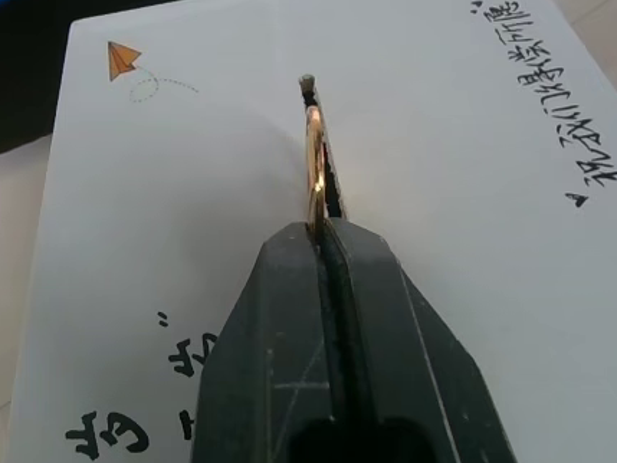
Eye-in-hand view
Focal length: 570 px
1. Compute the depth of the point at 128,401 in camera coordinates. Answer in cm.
around 9.0 cm
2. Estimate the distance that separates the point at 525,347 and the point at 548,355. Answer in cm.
around 0.4 cm
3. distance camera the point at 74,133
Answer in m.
around 0.127 m
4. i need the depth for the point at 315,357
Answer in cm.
around 6.4 cm
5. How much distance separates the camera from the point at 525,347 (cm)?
around 9.9 cm
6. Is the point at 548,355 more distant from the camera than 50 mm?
yes
